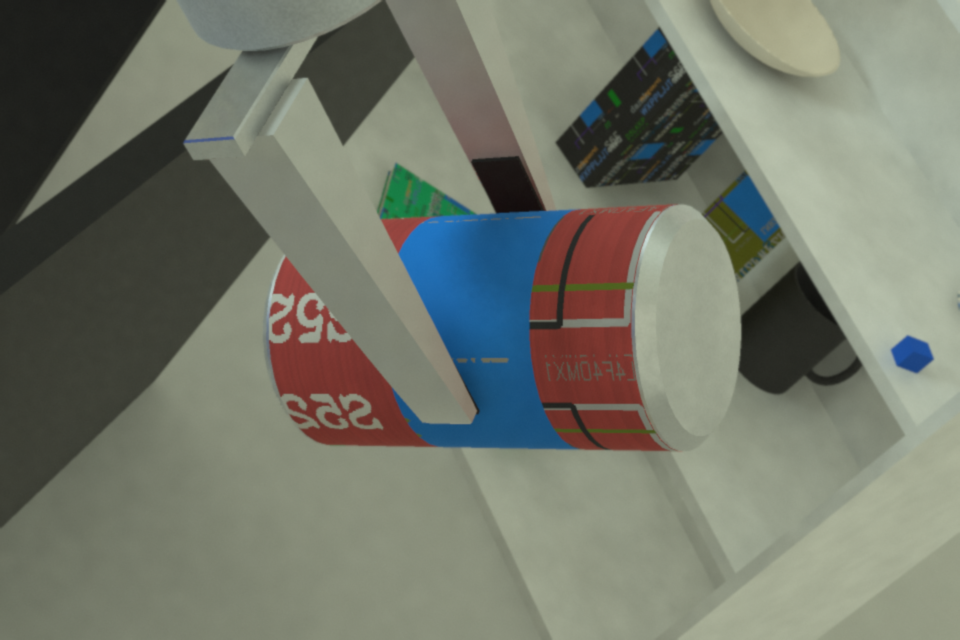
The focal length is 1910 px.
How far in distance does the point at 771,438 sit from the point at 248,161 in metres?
1.554

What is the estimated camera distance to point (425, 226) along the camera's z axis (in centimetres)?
53.5

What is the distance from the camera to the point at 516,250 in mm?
509

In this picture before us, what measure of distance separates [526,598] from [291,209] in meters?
1.551

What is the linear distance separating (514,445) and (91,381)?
2.873 feet

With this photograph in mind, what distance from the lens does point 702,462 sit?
184.8cm

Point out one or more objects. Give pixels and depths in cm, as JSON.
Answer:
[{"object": "can", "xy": [533, 333], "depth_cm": 49.7}]

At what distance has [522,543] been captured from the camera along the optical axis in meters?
2.003

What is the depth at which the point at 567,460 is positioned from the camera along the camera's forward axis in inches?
84.02

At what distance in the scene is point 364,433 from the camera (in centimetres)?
54.2

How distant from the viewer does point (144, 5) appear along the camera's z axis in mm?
1639

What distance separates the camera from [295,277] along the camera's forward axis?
53.9 cm

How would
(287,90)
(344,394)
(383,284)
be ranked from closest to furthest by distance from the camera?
1. (287,90)
2. (383,284)
3. (344,394)

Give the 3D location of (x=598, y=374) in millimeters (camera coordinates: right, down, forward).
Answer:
(30, 14, 491)

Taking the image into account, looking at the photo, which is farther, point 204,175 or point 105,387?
point 105,387

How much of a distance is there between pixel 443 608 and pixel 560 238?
4.673 feet

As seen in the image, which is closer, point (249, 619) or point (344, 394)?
point (344, 394)

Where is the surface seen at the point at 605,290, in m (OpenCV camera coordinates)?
(0.032, -0.008, 0.489)
